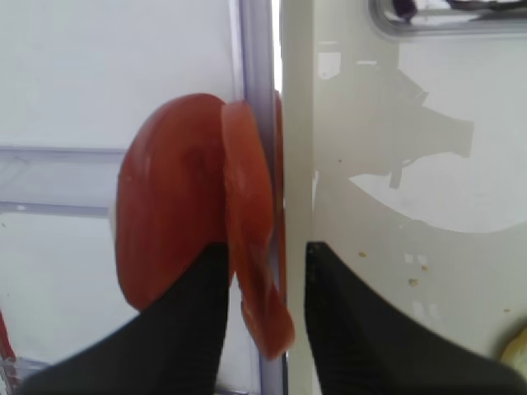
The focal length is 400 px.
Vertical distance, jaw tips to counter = 5.9 centimeters
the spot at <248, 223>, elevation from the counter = 6.2 centimeters
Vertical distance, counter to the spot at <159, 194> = 6.1 centimeters
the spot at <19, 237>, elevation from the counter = 0.0 centimeters
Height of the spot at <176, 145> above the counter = 5.0 centimeters
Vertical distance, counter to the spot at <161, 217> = 6.1 centimeters
